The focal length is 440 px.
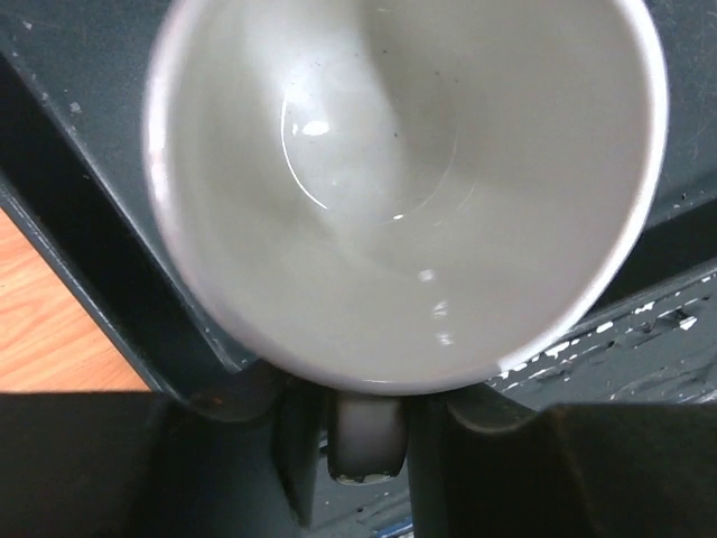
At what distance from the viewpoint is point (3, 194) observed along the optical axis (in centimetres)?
11.5

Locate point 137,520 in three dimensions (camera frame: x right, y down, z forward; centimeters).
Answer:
(-1.6, 1.8, 3.1)

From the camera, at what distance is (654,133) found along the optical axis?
2.99 inches

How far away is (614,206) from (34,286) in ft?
0.576

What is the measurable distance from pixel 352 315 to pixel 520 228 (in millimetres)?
43

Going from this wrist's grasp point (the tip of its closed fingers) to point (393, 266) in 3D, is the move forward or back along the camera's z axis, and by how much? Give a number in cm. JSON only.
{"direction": "back", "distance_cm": 3.3}

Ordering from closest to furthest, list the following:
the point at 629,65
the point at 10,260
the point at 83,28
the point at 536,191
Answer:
1. the point at 629,65
2. the point at 536,191
3. the point at 83,28
4. the point at 10,260

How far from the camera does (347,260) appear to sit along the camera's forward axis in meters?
0.118

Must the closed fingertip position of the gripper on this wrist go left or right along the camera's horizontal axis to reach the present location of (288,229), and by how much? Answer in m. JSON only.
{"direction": "left", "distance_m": 0.019}

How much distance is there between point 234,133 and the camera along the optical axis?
0.103m

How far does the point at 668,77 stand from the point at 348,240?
5.05 inches

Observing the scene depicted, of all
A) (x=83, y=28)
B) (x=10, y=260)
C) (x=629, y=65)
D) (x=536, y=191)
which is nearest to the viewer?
(x=629, y=65)

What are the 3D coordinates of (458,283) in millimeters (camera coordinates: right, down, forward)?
(22, 2, 101)

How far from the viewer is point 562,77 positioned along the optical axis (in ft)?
0.284

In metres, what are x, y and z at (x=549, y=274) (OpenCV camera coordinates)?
(0.037, 0.000, 0.088)

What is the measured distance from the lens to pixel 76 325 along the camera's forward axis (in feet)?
0.515

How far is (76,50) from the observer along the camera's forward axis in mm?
125

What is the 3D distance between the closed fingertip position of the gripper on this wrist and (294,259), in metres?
0.052

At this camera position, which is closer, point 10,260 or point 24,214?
point 24,214

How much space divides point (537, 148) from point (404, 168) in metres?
0.048

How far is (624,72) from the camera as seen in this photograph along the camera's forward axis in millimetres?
76

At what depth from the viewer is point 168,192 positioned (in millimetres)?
71

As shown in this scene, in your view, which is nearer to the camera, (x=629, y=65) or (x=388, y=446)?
(x=629, y=65)

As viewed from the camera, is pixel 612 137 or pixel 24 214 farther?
pixel 24 214

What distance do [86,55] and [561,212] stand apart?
0.136m

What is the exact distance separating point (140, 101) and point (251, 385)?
9.9cm

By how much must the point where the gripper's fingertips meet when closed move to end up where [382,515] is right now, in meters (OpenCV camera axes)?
(0.009, 0.102, 0.067)
